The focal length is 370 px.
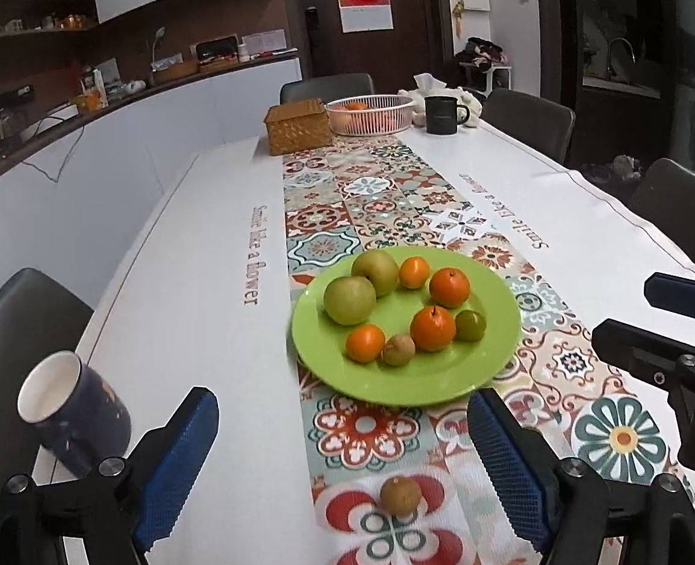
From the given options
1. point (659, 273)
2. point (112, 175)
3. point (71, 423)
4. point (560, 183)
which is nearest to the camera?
point (659, 273)

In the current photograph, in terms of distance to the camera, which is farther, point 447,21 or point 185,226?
point 447,21

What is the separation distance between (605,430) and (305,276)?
360 mm

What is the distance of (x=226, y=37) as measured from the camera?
5.469ft

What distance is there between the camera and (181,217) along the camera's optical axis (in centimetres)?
65.5

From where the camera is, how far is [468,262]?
39.6cm

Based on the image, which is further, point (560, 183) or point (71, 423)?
point (560, 183)

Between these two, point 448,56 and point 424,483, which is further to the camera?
point 448,56

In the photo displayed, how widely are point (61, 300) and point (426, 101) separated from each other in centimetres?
91.1

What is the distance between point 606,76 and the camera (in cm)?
197.1

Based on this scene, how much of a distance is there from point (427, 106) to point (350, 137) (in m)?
0.22

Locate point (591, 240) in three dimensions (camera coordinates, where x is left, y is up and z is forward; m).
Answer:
(-0.347, 0.062, 0.442)

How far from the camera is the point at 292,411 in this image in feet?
0.96

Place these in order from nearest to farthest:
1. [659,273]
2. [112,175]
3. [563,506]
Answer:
1. [563,506]
2. [659,273]
3. [112,175]

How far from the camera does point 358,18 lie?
1.90 metres

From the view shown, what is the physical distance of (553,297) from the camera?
0.36 metres

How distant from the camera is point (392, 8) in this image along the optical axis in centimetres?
188.6

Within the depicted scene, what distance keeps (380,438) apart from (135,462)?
219 millimetres

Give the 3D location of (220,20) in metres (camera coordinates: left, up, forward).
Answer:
(0.706, 1.490, 1.620)

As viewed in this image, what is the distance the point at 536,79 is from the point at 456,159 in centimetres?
147.0

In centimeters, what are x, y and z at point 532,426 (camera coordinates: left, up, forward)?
(-14.6, -11.2, 25.0)

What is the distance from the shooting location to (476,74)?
186.0 cm

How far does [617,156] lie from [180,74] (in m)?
2.67
